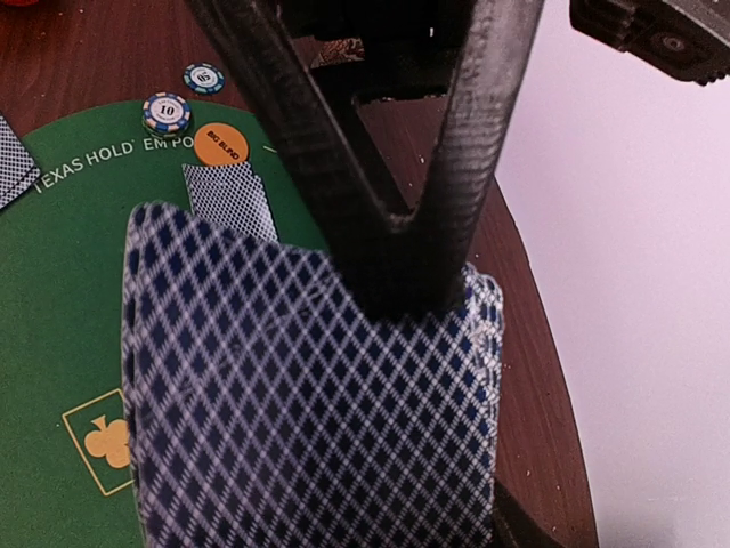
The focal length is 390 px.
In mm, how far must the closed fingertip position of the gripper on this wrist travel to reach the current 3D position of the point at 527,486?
407

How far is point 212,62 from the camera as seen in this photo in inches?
12.86

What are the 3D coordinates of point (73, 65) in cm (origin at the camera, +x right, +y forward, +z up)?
(-25.7, 23.3, 17.7)

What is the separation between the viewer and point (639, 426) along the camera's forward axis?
436mm

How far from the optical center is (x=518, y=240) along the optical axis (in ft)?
1.84

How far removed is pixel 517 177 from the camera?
1.868ft

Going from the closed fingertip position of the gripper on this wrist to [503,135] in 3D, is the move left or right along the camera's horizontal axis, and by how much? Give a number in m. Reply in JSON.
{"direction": "right", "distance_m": 0.018}

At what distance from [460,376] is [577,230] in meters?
0.53

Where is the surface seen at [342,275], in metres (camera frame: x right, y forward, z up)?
(-0.004, 0.062, -0.001)

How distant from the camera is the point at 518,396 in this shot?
433 mm

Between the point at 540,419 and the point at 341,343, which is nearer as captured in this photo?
the point at 341,343

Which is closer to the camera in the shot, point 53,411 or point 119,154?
point 53,411

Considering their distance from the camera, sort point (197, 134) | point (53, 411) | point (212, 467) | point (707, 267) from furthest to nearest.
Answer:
1. point (707, 267)
2. point (197, 134)
3. point (53, 411)
4. point (212, 467)

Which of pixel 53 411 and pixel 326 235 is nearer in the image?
pixel 326 235

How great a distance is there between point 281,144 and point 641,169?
54.1 cm

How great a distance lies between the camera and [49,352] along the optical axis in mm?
175

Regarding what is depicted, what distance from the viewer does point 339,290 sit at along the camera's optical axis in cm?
6.2

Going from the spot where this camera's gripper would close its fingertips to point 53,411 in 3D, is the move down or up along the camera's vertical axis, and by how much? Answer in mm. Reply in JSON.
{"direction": "down", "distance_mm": 29}

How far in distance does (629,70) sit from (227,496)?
0.61 metres

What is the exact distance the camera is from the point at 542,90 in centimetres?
51.8

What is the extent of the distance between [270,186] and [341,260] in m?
0.28

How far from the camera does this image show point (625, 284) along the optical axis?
45.5 cm

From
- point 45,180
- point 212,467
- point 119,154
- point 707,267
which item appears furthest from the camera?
point 707,267

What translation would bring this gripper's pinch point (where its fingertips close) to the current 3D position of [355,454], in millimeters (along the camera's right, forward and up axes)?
(-4, -35, 25)

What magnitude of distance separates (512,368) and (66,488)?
0.46 metres

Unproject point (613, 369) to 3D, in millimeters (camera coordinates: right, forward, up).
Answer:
(349, 470, -142)

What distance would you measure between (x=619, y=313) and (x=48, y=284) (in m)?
0.62
